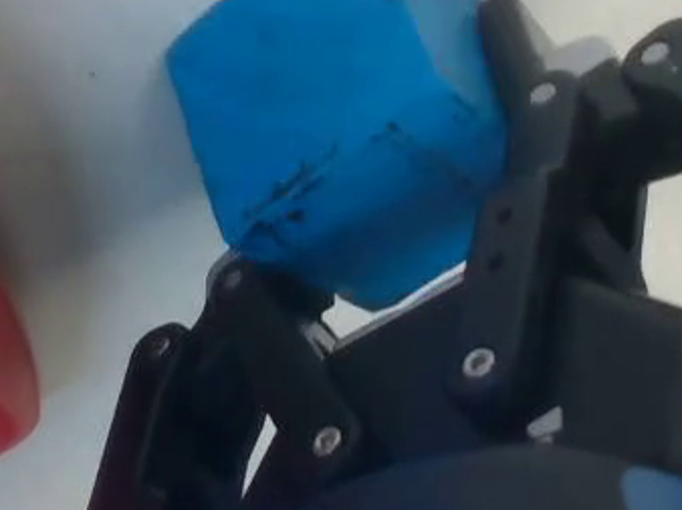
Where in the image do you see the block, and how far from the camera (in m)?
column 342, row 99, 0.202 metres

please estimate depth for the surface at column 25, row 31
0.226 metres

